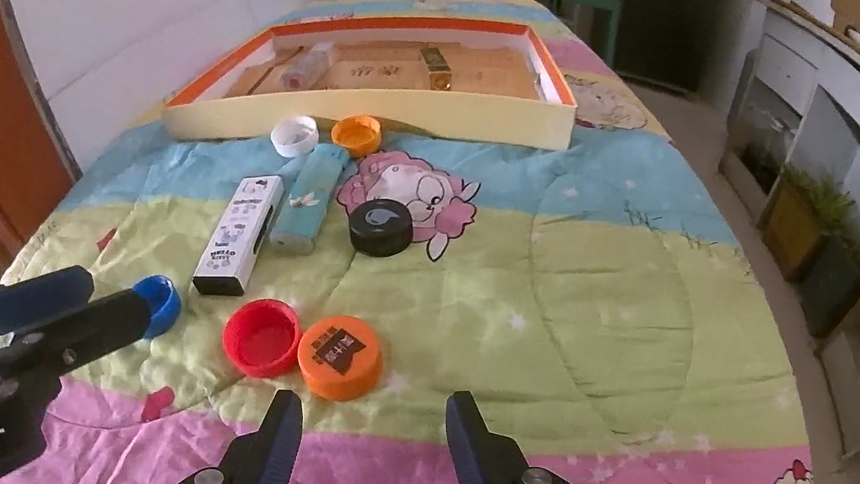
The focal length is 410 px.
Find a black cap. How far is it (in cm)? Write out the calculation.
Pixel: (382, 224)
Edge pixels: (349, 227), (412, 227)
Size in pixels = 412 - 349 = 63 px
Real size ≈ 2.9 cm
Distance from the camera = focal length × real size / size in pixels = 410 × 2.9 / 63 = 18.9 cm
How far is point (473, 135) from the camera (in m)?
0.239
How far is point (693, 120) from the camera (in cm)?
136.3
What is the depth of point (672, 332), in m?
0.143
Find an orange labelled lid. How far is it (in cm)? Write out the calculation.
Pixel: (338, 351)
Edge pixels: (329, 317), (350, 399)
Size in pixels = √((350 - 329)² + (399 - 317)²) = 85 px
Real size ≈ 3.1 cm
Distance from the camera = focal length × real size / size in pixels = 410 × 3.1 / 85 = 15.0 cm
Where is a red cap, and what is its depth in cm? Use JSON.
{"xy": [262, 333], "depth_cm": 15.8}
